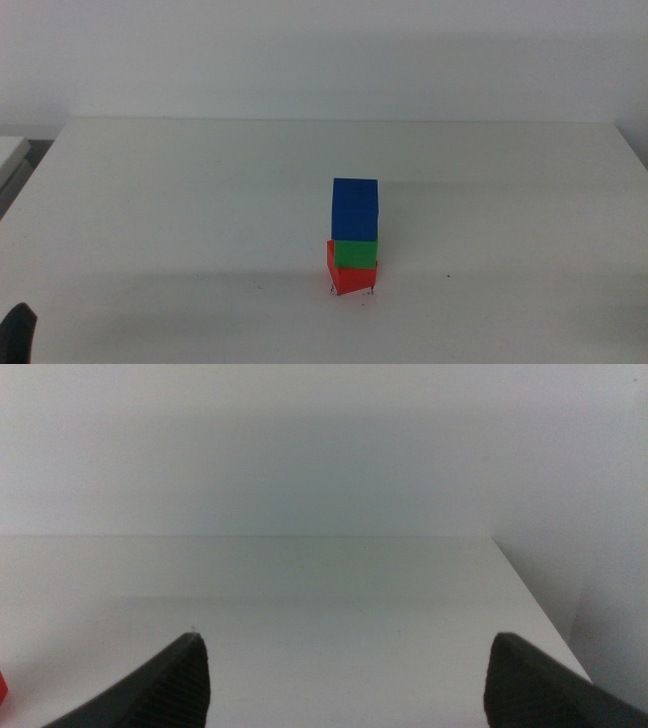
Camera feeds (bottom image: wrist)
**Robot self-check: advance 450 mm in gripper direction; still short of the red cube located at (x=3, y=687)? Answer yes or no.**
no

**what's the in-plane offset to the red cube located at (x=3, y=687) from the tool tip's line
Roughly is fine. Tell me briefly.**
You'd go 268 mm to the left and 166 mm down.

